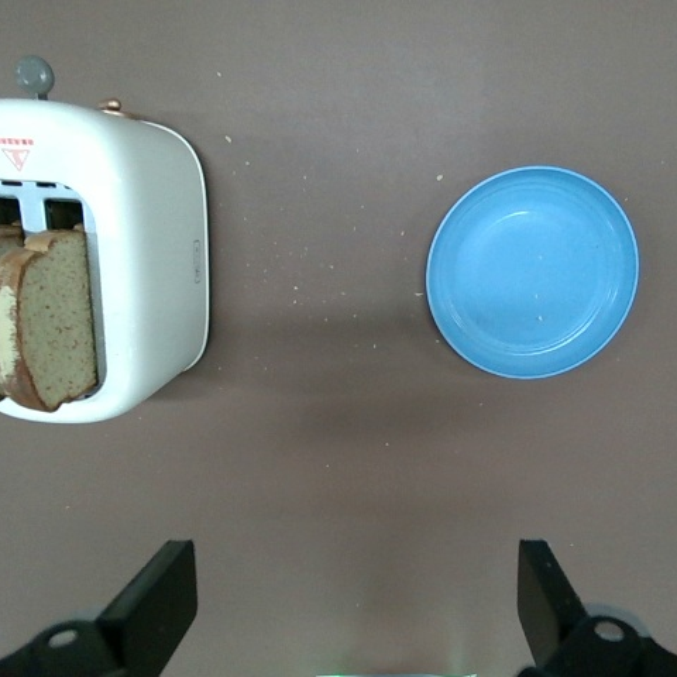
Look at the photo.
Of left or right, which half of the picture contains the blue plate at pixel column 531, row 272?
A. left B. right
B
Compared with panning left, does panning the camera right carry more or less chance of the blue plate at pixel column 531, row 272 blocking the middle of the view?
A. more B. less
A
